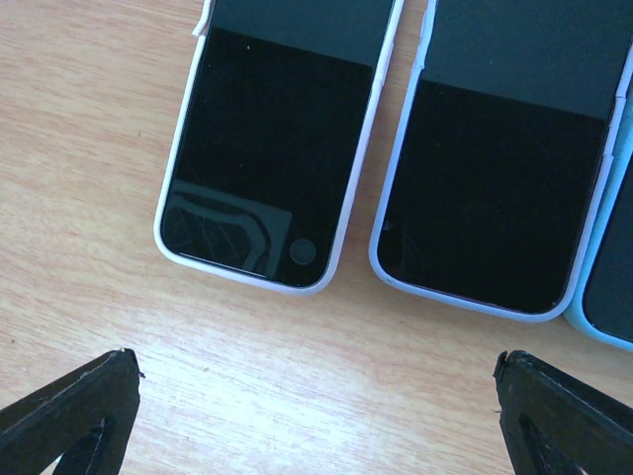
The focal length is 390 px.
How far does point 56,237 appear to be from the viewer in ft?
0.561

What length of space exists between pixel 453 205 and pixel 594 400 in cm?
8.5

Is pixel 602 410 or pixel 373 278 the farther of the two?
pixel 373 278

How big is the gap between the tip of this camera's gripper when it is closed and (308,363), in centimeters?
6.7

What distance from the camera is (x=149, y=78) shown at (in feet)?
0.553

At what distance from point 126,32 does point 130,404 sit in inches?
6.16

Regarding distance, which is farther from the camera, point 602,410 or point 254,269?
point 254,269

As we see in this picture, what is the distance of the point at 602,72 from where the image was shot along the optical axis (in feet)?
0.458

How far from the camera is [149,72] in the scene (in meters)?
0.169

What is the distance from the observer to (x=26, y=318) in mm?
171

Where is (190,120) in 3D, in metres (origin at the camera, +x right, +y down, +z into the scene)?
(-0.049, -0.046, 0.154)

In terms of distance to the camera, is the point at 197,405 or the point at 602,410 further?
the point at 197,405

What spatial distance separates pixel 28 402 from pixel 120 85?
144 mm

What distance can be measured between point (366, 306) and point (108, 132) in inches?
5.29

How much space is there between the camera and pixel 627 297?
0.137m

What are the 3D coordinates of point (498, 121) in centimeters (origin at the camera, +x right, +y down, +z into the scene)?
(6.9, -4.2, 14.3)

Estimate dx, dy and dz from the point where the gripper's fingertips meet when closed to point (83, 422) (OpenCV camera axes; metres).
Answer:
(-0.044, 0.002, -0.022)

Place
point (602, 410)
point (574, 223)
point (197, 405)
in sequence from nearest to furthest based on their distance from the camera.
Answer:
1. point (602, 410)
2. point (574, 223)
3. point (197, 405)

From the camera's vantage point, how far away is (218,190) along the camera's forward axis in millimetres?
153

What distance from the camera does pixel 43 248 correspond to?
171 millimetres

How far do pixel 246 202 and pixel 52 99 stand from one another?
105mm

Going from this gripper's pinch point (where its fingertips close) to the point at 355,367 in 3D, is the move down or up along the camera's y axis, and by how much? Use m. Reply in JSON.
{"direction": "down", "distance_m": 0.020}

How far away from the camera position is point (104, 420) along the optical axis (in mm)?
81

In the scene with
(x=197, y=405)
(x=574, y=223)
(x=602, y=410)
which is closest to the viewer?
(x=602, y=410)

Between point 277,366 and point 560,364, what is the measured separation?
0.112m

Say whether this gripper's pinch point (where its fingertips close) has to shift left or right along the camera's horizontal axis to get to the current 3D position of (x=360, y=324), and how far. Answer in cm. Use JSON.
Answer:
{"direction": "right", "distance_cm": 1.8}

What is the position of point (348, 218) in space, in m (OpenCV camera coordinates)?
(0.013, -0.006, 0.148)
